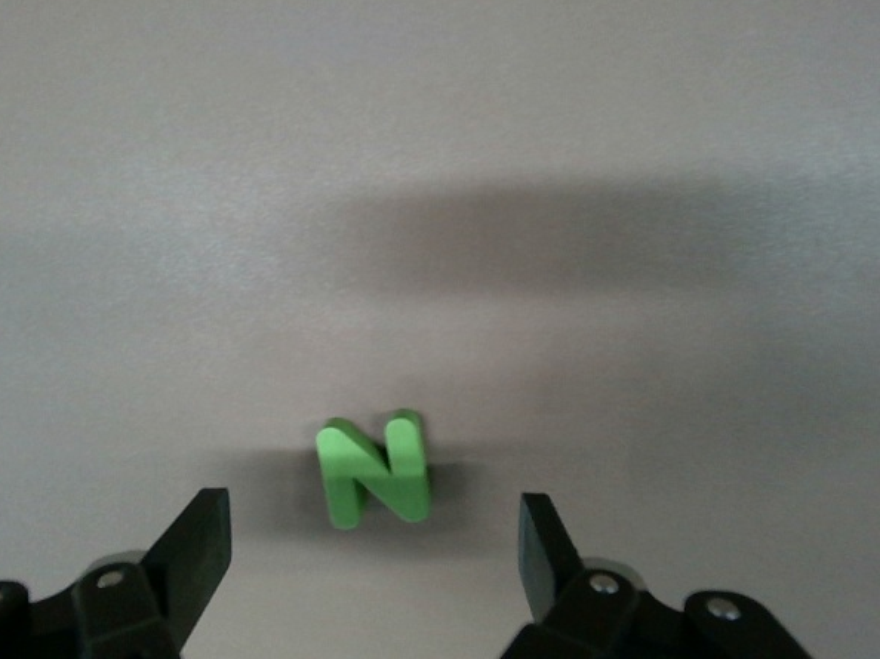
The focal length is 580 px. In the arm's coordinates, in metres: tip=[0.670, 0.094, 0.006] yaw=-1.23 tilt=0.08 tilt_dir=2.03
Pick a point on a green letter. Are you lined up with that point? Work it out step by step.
Green letter: at (354, 470)
Going straight down, the gripper lands at: (379, 509)
Gap right in the image ≈ -0.006 m
Gap up in the image ≈ 0.015 m
Image right, in the arm's axes = (cos(yaw), sin(yaw)) = (cos(-1.23), sin(-1.23)) = (0.334, -0.942)
Image up, in the arm's axes = (-sin(yaw), cos(yaw)) = (0.942, 0.334)
Move = gap right · image right + gap up · image up = -0.006 · (0.334, -0.942) + 0.015 · (0.942, 0.334) = (0.012, 0.011) m
Target = tip + move = (0.670, 0.094) + (0.012, 0.011) = (0.682, 0.105) m
Length of the move = √(0.012² + 0.011²) = 0.016 m
Lined up (within 0.02 m)? 0.016 < 0.02, so yes
